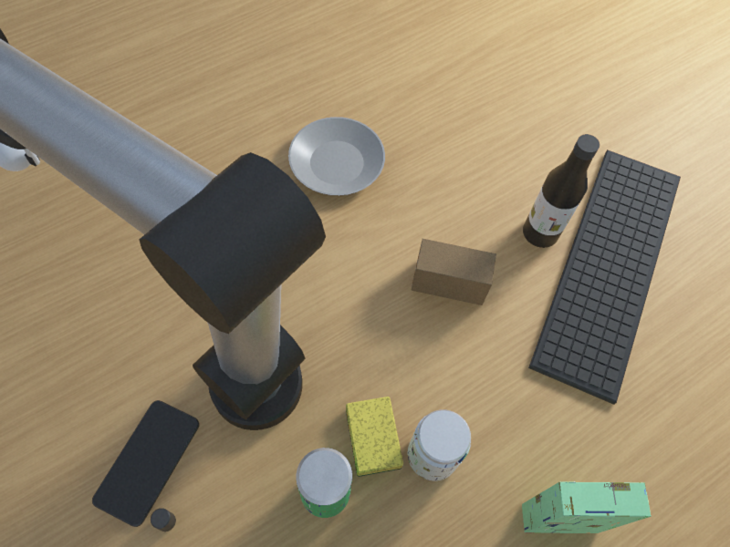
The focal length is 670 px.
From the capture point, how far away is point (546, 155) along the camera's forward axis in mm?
1167

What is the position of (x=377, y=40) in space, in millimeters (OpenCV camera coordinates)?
(23, -442, 1274)

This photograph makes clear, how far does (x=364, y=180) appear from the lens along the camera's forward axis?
1.109 metres

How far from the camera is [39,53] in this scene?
122.7cm

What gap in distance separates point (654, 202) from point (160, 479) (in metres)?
0.873

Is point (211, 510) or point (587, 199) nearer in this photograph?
point (211, 510)

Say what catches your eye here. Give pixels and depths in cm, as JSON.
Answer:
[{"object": "bottle", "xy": [560, 195], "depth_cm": 95.7}, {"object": "cylinder", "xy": [162, 520], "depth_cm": 83.9}, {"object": "can", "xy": [324, 481], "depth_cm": 78.5}, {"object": "phone", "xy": [145, 463], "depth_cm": 89.7}]

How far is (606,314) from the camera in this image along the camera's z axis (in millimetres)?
1013

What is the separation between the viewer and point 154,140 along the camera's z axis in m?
0.569

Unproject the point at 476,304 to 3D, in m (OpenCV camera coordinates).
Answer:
(0.171, 0.047, 1.030)

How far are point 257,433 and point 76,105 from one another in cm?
51.1

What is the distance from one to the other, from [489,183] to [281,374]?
1.670 feet

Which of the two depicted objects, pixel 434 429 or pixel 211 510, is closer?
pixel 434 429

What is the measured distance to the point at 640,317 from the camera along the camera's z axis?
101.7 cm

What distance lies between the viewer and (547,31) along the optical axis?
1.303 meters

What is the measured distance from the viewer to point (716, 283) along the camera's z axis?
3.494ft

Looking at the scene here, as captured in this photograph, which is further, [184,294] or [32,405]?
[32,405]

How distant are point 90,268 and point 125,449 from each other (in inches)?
11.61
